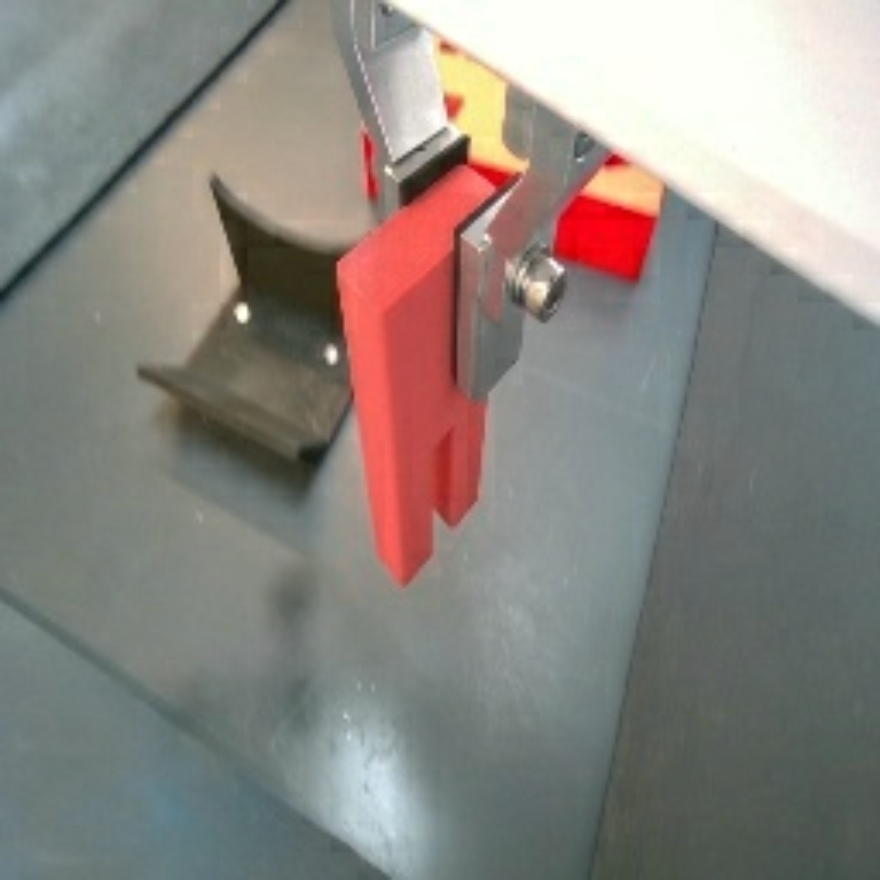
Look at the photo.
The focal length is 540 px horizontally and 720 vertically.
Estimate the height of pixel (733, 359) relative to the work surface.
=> 30 millimeters
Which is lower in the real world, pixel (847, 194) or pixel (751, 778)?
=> Pixel (751, 778)
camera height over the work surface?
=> 299 millimeters
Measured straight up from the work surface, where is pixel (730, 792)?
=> 52 millimeters
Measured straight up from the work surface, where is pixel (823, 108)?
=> 264 millimeters
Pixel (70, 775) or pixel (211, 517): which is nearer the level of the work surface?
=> Pixel (211, 517)
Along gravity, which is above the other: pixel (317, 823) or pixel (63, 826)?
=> Pixel (63, 826)
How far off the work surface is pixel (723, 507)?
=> 36 millimeters
